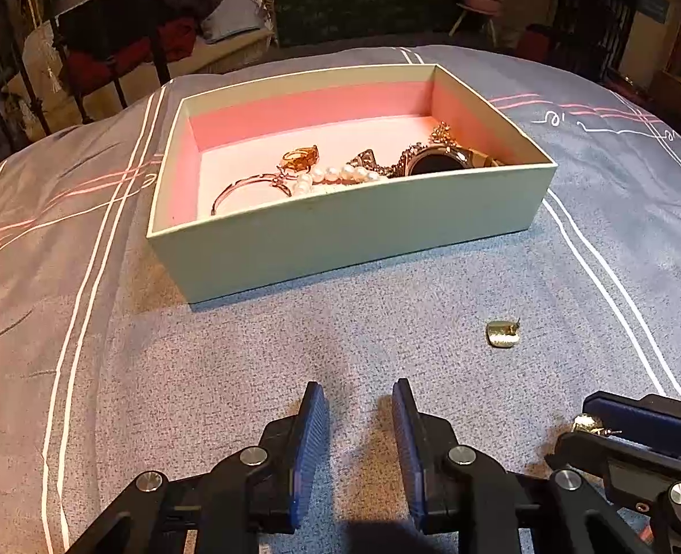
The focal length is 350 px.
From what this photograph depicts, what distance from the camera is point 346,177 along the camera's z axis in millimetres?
219

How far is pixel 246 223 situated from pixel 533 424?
0.144m

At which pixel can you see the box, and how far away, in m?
(347, 235), 0.160 m

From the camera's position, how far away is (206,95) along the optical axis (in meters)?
0.221

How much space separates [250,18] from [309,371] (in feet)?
5.070

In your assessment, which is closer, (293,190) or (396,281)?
(396,281)

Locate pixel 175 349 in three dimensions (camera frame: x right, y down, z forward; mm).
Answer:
(-78, 33, 151)

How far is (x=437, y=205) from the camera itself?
0.521 ft

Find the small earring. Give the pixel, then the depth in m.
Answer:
[502,334], 0.145 m

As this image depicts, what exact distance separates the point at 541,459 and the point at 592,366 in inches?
2.19

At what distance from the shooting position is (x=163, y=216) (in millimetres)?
148

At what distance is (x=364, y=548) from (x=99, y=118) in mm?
1497

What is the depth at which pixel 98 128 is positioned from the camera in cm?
35.3

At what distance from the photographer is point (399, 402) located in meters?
0.106

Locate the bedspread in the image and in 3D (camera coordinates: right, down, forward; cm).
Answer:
(245, 372), at (-4.0, 4.0, 14.1)

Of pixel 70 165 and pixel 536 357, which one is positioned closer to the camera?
pixel 536 357

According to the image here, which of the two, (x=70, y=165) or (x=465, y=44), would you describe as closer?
(x=70, y=165)

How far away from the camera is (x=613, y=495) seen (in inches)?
2.64

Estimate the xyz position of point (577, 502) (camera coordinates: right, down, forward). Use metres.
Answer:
(0.051, 0.048, 0.052)

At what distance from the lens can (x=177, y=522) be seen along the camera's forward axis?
0.196ft
